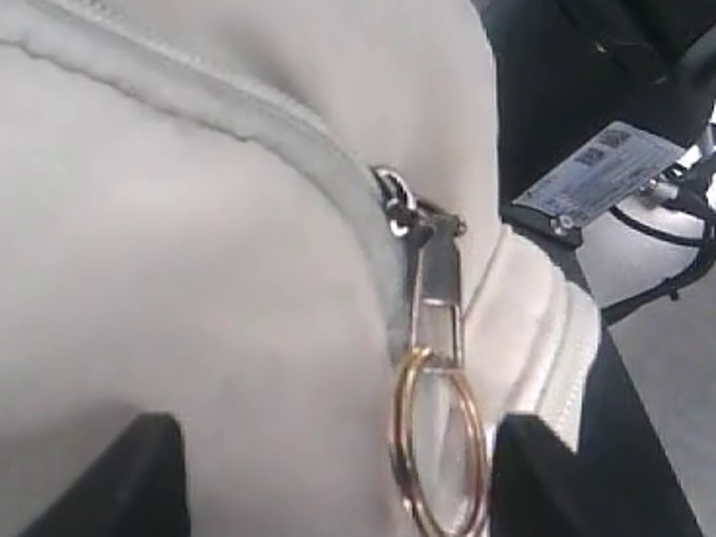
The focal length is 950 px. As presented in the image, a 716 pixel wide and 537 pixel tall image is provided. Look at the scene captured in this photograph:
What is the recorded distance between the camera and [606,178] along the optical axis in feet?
1.295

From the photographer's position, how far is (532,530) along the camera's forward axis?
114 mm

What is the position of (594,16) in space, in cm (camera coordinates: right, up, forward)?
(8.3, 8.8, 33.6)

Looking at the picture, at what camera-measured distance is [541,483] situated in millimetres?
106

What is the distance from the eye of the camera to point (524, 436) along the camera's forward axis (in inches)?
4.43

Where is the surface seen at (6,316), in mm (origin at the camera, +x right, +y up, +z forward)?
(-41, -6, 112)

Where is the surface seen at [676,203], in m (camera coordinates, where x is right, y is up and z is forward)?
(0.148, 0.031, 0.451)

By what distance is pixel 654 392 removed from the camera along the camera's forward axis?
1893 millimetres

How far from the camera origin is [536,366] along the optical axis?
172mm

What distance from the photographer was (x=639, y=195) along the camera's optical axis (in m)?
0.439

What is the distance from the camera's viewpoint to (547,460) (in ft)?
0.348

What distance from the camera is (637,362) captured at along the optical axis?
1.912 meters
